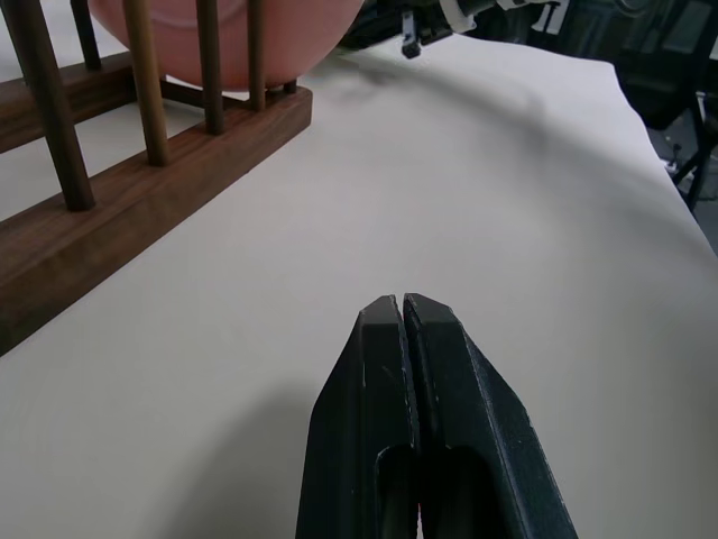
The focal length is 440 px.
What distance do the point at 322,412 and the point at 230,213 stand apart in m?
0.13

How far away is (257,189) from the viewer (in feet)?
0.65

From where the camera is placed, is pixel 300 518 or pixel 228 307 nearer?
pixel 300 518

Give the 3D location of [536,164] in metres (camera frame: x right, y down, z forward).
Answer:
(0.104, -0.062, 0.258)

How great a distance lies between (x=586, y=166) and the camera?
266mm

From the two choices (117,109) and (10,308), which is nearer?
(10,308)

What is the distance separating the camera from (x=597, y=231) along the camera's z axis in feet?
0.68

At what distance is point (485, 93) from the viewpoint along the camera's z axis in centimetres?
35.0

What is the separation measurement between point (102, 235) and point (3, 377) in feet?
0.15

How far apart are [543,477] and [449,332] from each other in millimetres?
26

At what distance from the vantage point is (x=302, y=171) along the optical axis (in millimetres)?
217

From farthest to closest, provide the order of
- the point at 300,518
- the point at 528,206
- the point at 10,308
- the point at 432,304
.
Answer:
the point at 528,206 > the point at 10,308 > the point at 432,304 > the point at 300,518

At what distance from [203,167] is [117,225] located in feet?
0.15

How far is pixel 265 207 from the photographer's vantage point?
188mm

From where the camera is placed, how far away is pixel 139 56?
0.14 metres

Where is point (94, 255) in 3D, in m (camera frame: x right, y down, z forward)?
(-0.082, -0.005, 0.136)

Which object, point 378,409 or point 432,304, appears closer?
point 378,409

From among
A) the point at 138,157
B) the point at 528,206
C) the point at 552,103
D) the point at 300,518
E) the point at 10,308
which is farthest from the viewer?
the point at 552,103

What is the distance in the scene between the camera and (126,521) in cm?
8.9

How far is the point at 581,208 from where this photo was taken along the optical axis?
0.22 metres

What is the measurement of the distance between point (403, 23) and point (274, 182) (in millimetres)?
218

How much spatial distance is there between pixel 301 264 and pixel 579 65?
479 millimetres

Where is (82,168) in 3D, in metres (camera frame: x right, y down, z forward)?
(-0.083, -0.031, 0.132)
